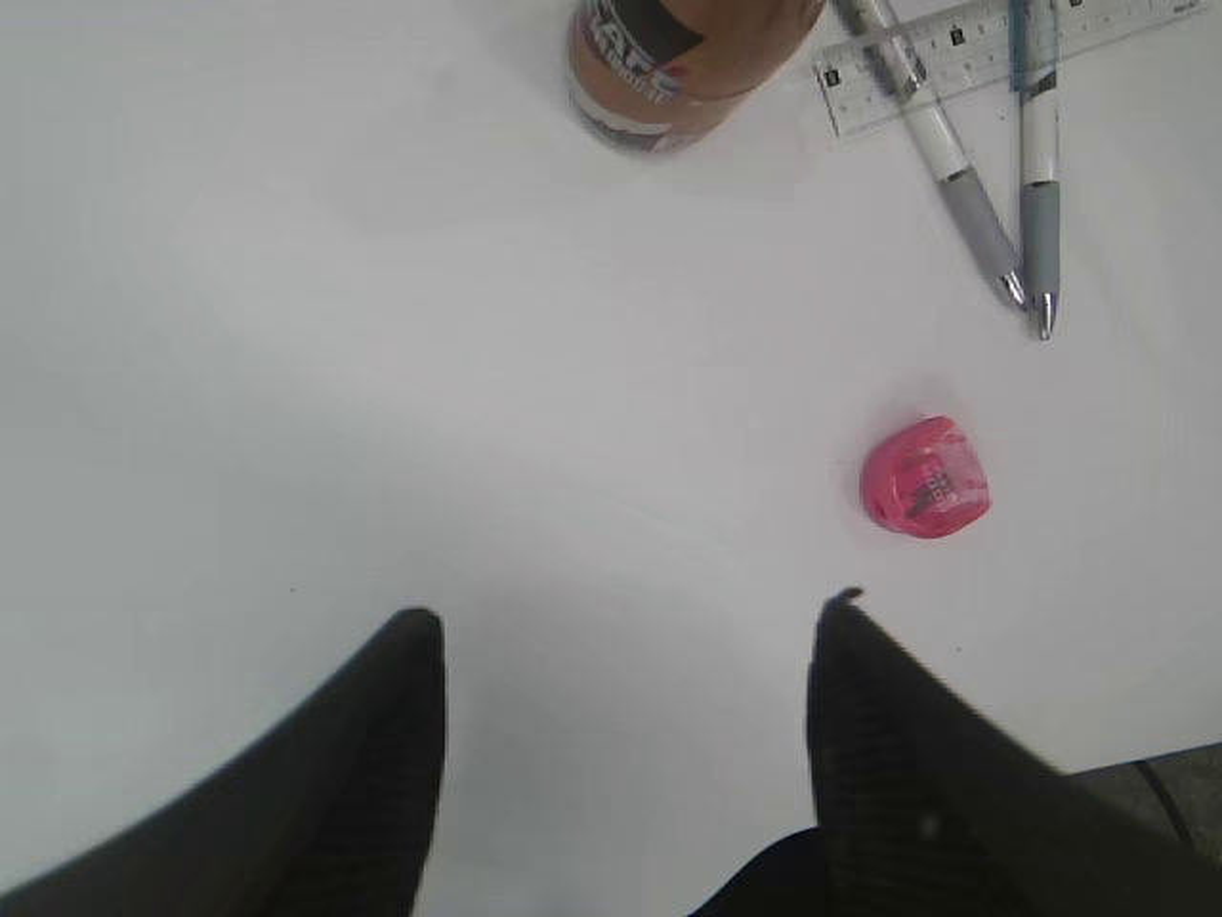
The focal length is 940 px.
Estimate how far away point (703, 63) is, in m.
0.239
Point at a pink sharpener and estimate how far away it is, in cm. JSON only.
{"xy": [923, 478], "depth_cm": 32.2}
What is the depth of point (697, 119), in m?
0.278
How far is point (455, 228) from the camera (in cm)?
30.1
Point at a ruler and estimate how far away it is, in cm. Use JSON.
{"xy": [961, 42], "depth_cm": 33.3}
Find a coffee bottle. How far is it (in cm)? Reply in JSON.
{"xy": [663, 67], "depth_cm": 24.6}
